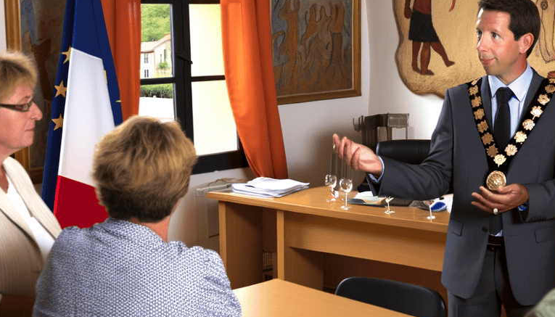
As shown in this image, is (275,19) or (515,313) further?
(275,19)

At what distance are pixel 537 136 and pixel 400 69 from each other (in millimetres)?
3259

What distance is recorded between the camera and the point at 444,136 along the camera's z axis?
3033 mm

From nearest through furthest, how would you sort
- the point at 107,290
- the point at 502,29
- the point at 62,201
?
1. the point at 107,290
2. the point at 502,29
3. the point at 62,201

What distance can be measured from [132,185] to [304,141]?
166 inches

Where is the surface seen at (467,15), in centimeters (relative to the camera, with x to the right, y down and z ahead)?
(120, -90, 557)

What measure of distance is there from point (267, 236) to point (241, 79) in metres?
0.99

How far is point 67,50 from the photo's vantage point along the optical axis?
454cm

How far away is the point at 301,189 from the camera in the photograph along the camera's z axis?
5.35m

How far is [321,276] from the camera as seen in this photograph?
18.0 feet

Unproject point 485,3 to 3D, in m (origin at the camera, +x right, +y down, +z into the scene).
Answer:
(0.68, -0.51, 2.88)

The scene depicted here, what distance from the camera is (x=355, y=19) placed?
621 cm

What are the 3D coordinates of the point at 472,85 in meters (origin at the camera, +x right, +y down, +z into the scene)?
(0.67, -0.25, 3.01)

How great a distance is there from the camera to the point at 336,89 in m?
6.14

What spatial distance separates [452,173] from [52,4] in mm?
2647

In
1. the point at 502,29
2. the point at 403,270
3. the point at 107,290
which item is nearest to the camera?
the point at 107,290

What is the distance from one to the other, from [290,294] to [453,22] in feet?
10.7

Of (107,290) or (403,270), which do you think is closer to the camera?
(107,290)

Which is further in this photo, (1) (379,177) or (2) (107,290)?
(1) (379,177)

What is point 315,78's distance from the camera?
599cm

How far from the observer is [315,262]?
5392mm

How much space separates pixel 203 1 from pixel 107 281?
13.3 feet

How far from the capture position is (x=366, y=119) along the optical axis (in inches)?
224
